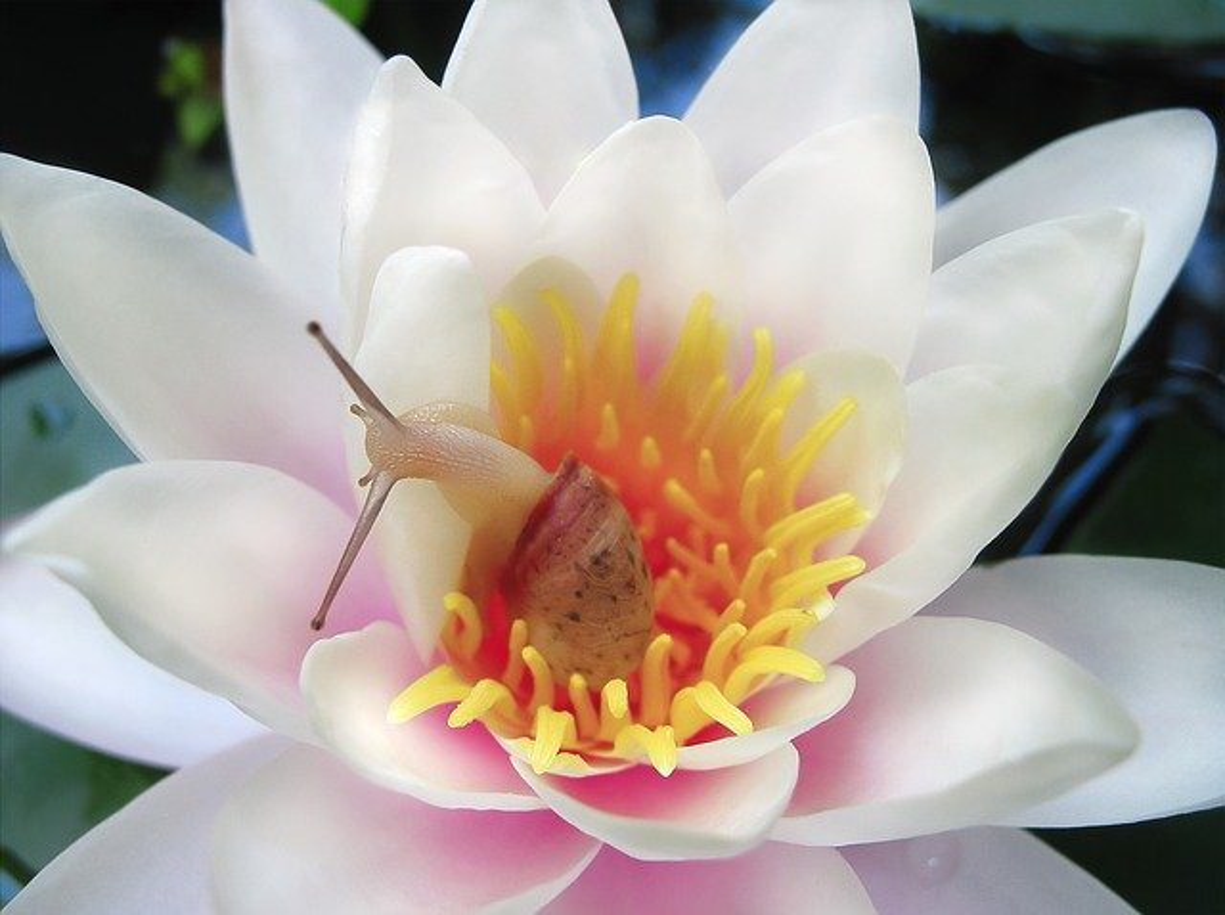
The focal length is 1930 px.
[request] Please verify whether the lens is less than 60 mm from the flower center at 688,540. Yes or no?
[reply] no
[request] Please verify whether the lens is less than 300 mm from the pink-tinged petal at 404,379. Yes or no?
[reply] yes
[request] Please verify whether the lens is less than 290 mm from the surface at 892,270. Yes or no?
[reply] yes
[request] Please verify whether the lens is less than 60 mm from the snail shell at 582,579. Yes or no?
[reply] no
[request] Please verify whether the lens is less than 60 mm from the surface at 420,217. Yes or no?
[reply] no
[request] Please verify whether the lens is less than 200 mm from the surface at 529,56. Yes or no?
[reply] yes
